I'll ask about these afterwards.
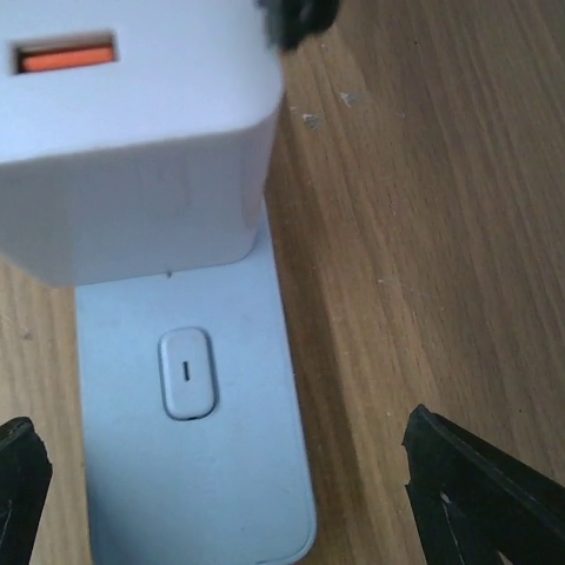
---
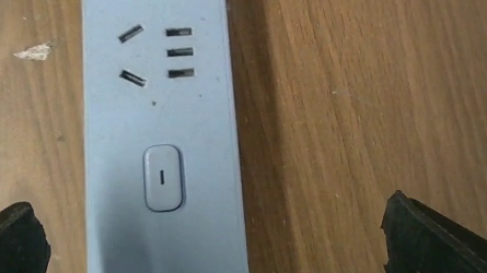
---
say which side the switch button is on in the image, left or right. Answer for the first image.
left
